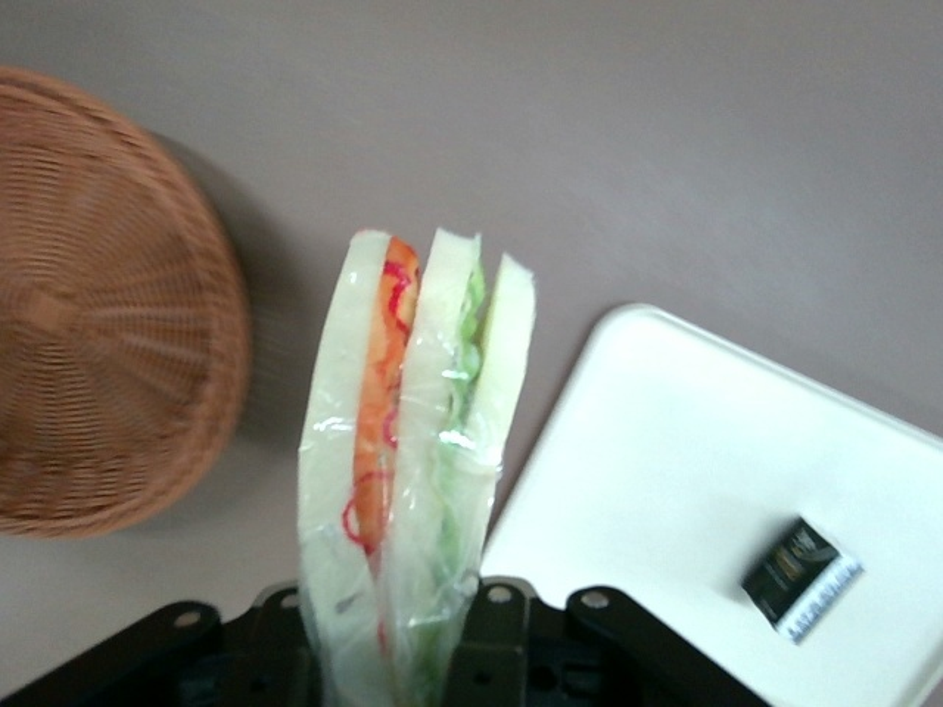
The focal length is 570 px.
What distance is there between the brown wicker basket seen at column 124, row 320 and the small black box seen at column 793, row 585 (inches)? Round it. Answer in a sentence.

The actual distance between the brown wicker basket seen at column 124, row 320 and the small black box seen at column 793, row 585 is close to 20 in.

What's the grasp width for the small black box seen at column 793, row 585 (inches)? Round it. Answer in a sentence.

The real width of the small black box seen at column 793, row 585 is roughly 3 in.

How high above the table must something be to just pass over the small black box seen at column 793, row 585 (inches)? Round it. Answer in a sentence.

The top of the small black box seen at column 793, row 585 is 3 in above the table.

